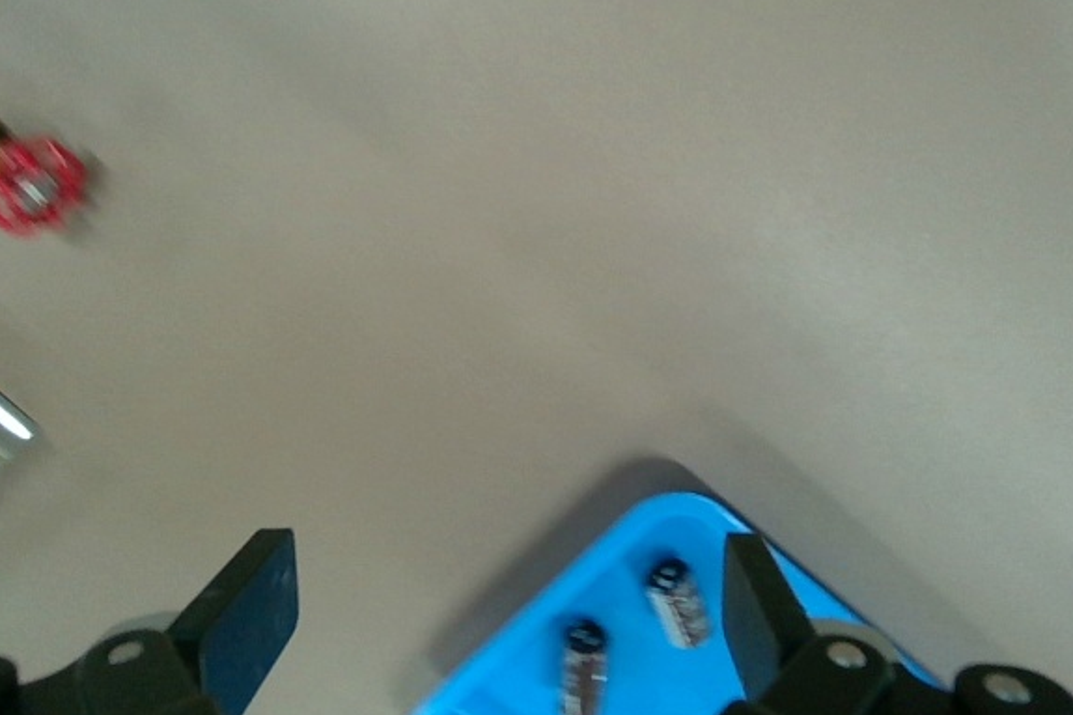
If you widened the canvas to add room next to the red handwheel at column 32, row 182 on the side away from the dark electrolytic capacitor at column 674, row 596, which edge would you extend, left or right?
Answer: left
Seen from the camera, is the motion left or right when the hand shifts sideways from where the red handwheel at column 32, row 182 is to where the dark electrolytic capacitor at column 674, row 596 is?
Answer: right
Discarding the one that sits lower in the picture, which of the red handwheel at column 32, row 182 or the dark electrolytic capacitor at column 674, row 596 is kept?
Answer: the red handwheel
